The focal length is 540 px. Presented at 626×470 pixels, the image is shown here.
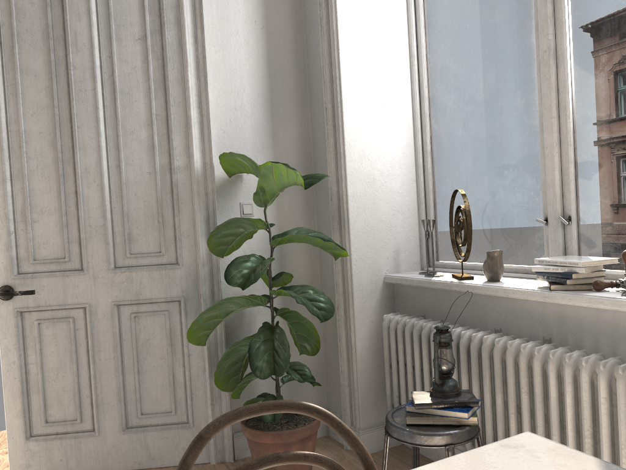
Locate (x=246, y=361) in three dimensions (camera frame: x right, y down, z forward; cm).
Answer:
(-36, 66, 293)

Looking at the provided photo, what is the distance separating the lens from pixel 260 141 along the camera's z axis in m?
3.02

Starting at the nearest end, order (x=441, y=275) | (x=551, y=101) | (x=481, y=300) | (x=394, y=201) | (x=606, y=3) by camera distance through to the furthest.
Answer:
(x=606, y=3) → (x=551, y=101) → (x=481, y=300) → (x=441, y=275) → (x=394, y=201)

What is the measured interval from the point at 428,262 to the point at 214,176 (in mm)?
1274

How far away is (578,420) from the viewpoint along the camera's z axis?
187 centimetres

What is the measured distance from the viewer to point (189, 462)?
0.92m

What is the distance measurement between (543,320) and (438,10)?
1.73 meters

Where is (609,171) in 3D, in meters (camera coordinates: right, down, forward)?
(1.15, -0.26, 2.10)

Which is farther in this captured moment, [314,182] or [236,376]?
[236,376]

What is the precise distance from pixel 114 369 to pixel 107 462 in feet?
1.61

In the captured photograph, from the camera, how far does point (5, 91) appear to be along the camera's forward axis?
2784mm

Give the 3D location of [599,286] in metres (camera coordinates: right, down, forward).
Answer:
(1.02, 0.17, 1.93)

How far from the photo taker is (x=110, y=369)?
2847mm

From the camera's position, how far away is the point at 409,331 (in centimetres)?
262

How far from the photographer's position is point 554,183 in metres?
2.27

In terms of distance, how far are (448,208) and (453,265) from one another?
0.31 meters

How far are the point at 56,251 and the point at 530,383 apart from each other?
2.35 metres

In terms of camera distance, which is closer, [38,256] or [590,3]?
[590,3]

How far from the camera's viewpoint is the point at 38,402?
9.32ft

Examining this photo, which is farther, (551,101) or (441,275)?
(441,275)

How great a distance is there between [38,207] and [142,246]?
0.57m

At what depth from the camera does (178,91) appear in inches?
112

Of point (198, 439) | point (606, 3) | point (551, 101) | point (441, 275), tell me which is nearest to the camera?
point (198, 439)
